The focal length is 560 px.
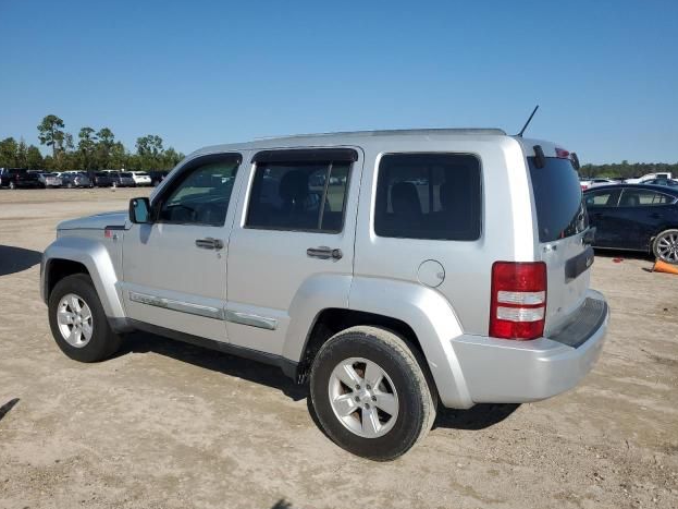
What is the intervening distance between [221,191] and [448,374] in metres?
2.13

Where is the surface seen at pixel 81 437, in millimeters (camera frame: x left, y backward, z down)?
(1644, -3550, 1165)

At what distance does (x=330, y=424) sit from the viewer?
3.45m

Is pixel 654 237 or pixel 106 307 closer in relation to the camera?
pixel 106 307

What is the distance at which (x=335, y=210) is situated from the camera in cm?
345

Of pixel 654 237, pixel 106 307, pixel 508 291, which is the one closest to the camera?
pixel 508 291

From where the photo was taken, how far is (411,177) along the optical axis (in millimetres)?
3252

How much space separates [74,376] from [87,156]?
275 feet

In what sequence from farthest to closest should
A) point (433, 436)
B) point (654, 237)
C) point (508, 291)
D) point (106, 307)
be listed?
1. point (654, 237)
2. point (106, 307)
3. point (433, 436)
4. point (508, 291)

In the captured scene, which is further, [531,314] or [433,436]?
[433,436]

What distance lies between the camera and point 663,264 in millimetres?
9535

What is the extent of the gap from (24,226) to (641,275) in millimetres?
15712

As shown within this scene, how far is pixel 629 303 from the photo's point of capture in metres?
7.30

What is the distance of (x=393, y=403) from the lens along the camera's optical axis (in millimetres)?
3199

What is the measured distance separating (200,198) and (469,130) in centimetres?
206

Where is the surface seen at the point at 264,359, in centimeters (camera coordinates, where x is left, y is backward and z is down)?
(50, -377, 71)

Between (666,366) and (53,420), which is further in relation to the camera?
(666,366)

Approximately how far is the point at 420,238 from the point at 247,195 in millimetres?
1355

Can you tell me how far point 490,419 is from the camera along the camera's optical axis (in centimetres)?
390

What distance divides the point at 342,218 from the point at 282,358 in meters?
1.01

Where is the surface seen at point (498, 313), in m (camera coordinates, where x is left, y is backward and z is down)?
(-0.83, -2.88, 0.30)

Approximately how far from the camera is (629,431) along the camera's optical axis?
147 inches

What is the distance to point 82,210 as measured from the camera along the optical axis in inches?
894
